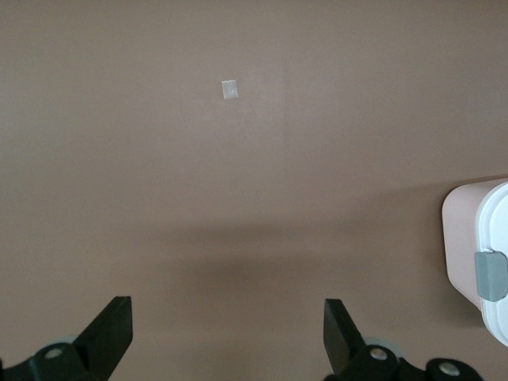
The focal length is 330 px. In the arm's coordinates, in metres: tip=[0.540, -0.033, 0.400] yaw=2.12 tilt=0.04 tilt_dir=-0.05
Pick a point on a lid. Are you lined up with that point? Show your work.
Lid: at (496, 214)
Where the gripper would land: (249, 191)
Offset right in the image ≈ 0.318 m
Offset up in the image ≈ -0.014 m
Image right, in the arm's axes = (cos(yaw), sin(yaw)) = (cos(2.12), sin(2.12)) = (-0.522, 0.853)
Image up, in the arm's axes = (-sin(yaw), cos(yaw)) = (-0.853, -0.522)
Move = offset right × image right + offset up × image up = 0.318 × (-0.522, 0.853) + (-0.014) × (-0.853, -0.522) = (-0.154, 0.279) m
Goal = tip + move = (0.540, -0.033) + (-0.154, 0.279) = (0.386, 0.246) m
Length of the move = √((-0.154)² + 0.279²) = 0.319 m
Lined up (within 0.02 m)? 0.319 ≥ 0.02, so no
